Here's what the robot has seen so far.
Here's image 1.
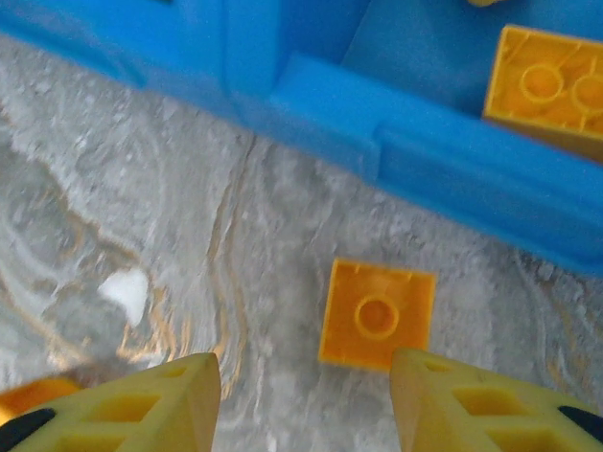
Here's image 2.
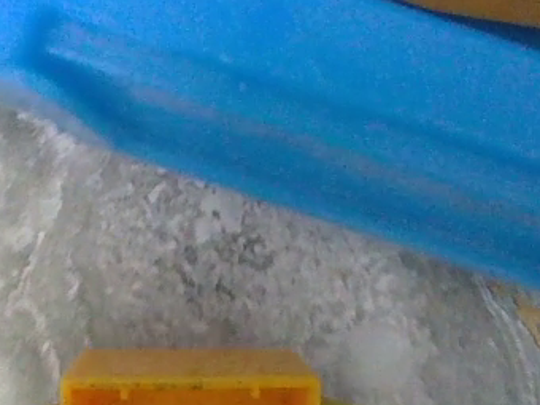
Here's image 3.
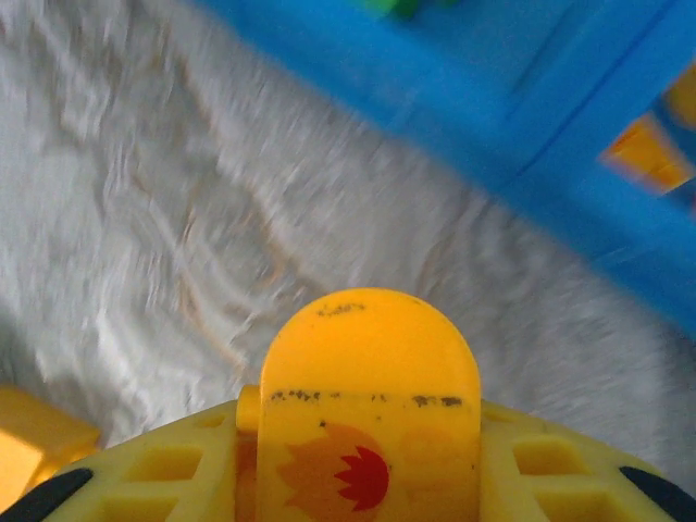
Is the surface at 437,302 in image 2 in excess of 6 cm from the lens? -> Yes.
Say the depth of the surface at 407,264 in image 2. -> The distance from the camera to the surface at 407,264 in image 2 is 10.7 cm.
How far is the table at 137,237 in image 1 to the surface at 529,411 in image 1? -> The distance separating the table at 137,237 in image 1 and the surface at 529,411 in image 1 is roughly 13.5 cm.
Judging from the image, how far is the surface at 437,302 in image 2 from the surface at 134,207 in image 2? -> Taking depth into account, the surface at 437,302 in image 2 and the surface at 134,207 in image 2 are 5.3 cm apart.
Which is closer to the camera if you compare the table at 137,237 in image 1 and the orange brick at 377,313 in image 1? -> Of the table at 137,237 in image 1 and the orange brick at 377,313 in image 1, the camera is closer to the orange brick.
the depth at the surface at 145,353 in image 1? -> The z-distance from the camera to the surface at 145,353 in image 1 is 13.8 cm.
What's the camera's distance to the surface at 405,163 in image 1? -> The camera sees the surface at 405,163 in image 1 at a depth of 9.8 cm.
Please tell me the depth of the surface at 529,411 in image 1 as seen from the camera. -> In camera coordinates, the surface at 529,411 in image 1 has a depth of 6.2 cm.
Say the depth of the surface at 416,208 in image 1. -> The surface at 416,208 in image 1 has a depth from the camera of 14.0 cm.
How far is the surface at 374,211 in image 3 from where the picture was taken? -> The surface at 374,211 in image 3 is at a depth of 17.3 cm.
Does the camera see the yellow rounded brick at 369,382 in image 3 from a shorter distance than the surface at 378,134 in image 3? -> Yes.
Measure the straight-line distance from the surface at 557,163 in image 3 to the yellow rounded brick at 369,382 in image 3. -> Between the surface at 557,163 in image 3 and the yellow rounded brick at 369,382 in image 3, the distance is 8.5 cm.
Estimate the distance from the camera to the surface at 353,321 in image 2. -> The surface at 353,321 in image 2 appears at a camera distance of 10.5 cm.
